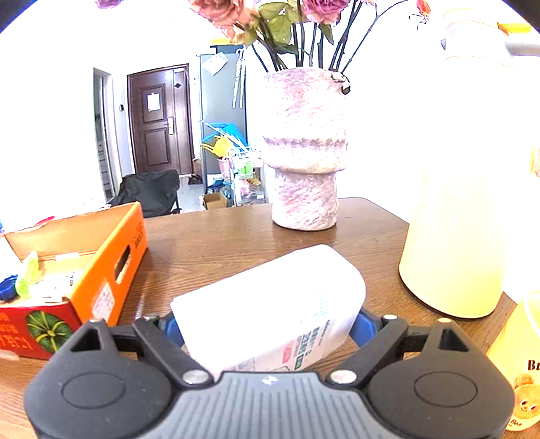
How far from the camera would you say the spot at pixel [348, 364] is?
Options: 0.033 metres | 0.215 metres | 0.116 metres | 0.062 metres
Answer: 0.062 metres
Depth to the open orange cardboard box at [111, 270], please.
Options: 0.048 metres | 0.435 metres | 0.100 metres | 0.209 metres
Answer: 0.209 metres
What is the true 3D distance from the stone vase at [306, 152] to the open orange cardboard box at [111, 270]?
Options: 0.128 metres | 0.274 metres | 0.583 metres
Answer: 0.274 metres
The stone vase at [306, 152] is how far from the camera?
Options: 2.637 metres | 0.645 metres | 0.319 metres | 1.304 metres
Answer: 0.319 metres
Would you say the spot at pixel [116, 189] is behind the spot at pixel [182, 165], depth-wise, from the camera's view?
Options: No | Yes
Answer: No
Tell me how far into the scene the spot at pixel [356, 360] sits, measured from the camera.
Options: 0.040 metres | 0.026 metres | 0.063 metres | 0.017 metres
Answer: 0.063 metres
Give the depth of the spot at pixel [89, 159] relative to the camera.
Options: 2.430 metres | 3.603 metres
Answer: 2.430 metres
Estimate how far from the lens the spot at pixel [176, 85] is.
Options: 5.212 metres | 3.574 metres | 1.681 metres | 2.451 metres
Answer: 3.574 metres
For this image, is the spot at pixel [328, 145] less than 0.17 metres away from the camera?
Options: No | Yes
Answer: No
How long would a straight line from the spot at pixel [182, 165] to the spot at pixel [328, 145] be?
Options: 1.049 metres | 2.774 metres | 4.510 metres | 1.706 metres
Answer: 4.510 metres
